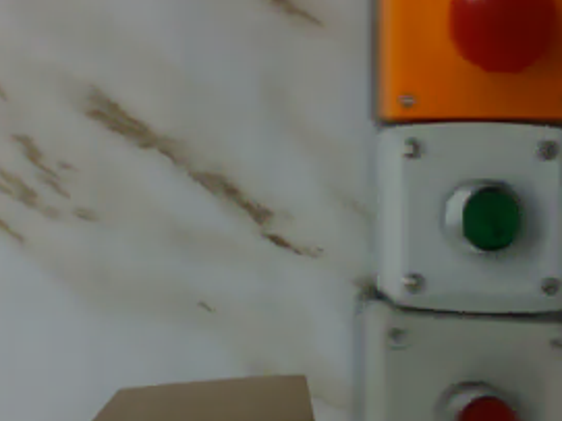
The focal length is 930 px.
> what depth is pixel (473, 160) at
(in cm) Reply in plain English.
It's about 33.7 cm away.
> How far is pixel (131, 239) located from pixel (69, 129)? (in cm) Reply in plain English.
It comes to 5.2 cm.
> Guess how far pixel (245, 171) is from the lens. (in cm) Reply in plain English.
38.5 cm.
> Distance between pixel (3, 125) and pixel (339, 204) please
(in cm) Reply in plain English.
Straight line: 14.3 cm.
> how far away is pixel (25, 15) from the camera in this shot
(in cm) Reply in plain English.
It's about 38.2 cm away.
